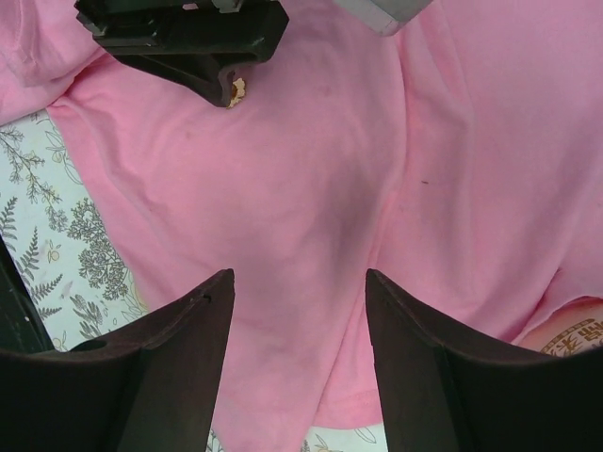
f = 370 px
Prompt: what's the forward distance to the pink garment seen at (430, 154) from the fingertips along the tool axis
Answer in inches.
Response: 4.3in

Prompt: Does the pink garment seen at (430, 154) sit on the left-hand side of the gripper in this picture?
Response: no

